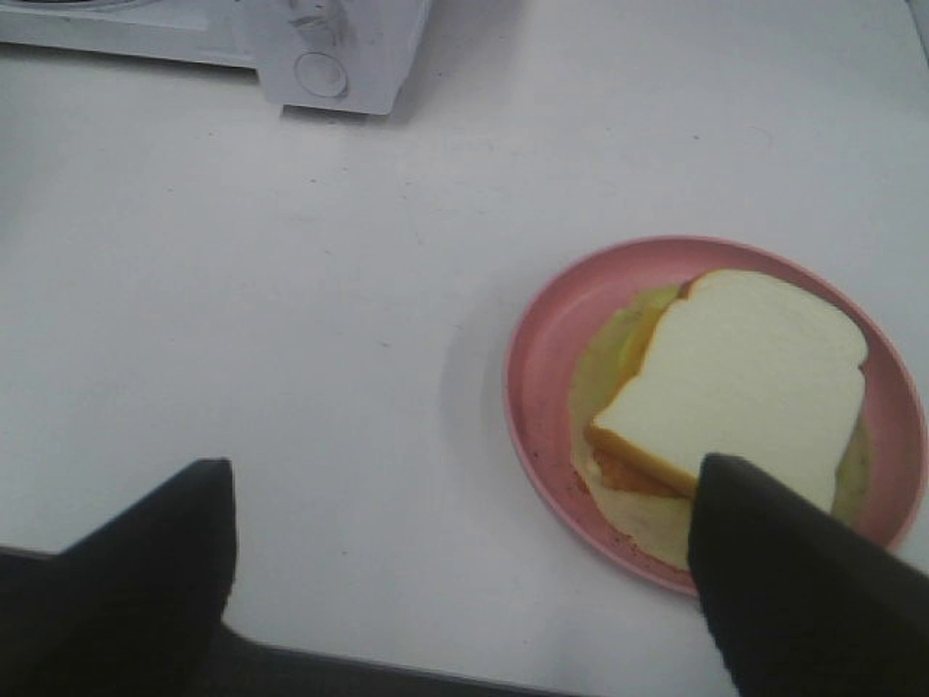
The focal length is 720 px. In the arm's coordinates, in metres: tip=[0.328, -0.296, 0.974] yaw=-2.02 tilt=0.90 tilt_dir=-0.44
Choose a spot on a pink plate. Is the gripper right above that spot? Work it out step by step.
Pink plate: at (552, 363)
Where the gripper would land: (453, 662)
Offset right in the picture ≈ 0.055 m
Offset up in the picture ≈ 0.152 m
Picture right, in the arm's axes = (cos(yaw), sin(yaw)) = (cos(-2.02), sin(-2.02)) = (-0.434, -0.901)
Picture up, in the arm's axes = (-sin(yaw), cos(yaw)) = (0.901, -0.434)
Move = offset right × picture right + offset up × picture up = 0.055 × (-0.434, -0.901) + 0.152 × (0.901, -0.434) = (0.113, -0.116) m
Target = tip + move = (0.328, -0.296) + (0.113, -0.116) = (0.441, -0.412) m
Length of the move = √(0.113² + (-0.116)²) = 0.162 m
Lined up (within 0.02 m)? 0.162 ≥ 0.02, so no
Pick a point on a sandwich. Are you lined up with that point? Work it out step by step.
Sandwich: at (748, 385)
Where the gripper would land: (453, 662)
Offset right in the picture ≈ 0.141 m
Offset up in the picture ≈ 0.117 m
Picture right, in the arm's axes = (cos(yaw), sin(yaw)) = (cos(-2.02), sin(-2.02)) = (-0.434, -0.901)
Picture up, in the arm's axes = (-sin(yaw), cos(yaw)) = (0.901, -0.434)
Move = offset right × picture right + offset up × picture up = 0.141 × (-0.434, -0.901) + 0.117 × (0.901, -0.434) = (0.044, -0.178) m
Target = tip + move = (0.328, -0.296) + (0.044, -0.178) = (0.372, -0.474) m
Length of the move = √(0.044² + (-0.178)²) = 0.183 m
Lined up (within 0.02 m)? 0.183 ≥ 0.02, so no
